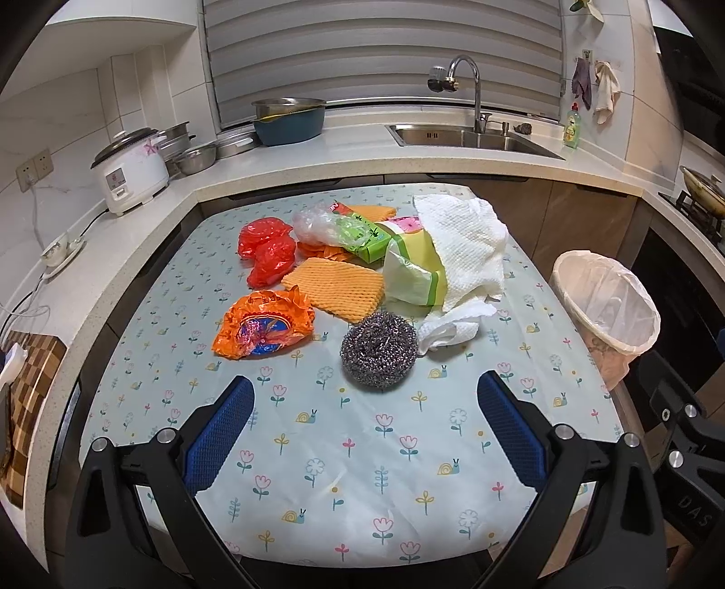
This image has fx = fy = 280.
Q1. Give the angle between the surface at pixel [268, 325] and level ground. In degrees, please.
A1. 7

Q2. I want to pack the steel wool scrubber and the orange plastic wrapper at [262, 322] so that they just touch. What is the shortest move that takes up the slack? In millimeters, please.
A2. 45

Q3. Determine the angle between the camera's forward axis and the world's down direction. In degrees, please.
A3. 47

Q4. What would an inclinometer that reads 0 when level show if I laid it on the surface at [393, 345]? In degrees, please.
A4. 20

